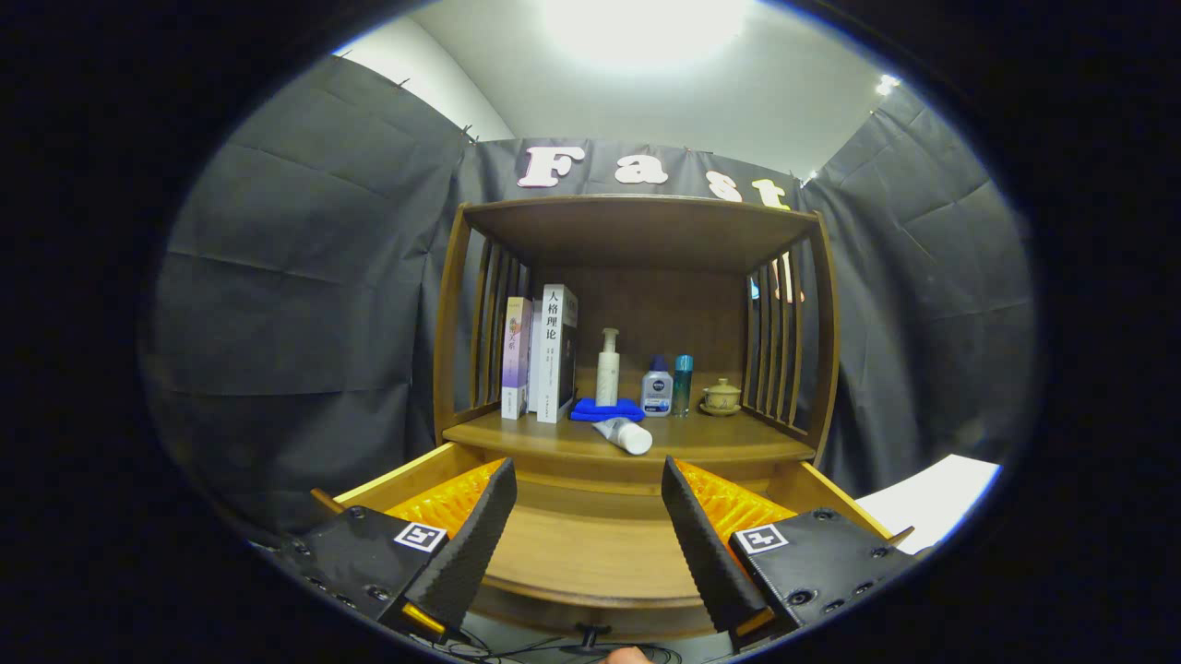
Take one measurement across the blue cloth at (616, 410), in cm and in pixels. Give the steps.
Actual span ~ 12.6 cm
Endpoints: (573, 410), (641, 410)
Span in the image = 641 - 573 = 68 px
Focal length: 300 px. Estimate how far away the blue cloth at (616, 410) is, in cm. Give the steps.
Distance = focal length * actual span / span in the image = 300 * 12.6 / 68 = 55.6 cm
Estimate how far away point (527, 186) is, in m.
1.131
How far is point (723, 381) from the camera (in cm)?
60.5
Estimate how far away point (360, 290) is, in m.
0.686
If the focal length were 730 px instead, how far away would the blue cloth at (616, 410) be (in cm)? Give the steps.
Distance = focal length * actual span / span in the image = 730 * 12.6 / 68 = 135.3 cm
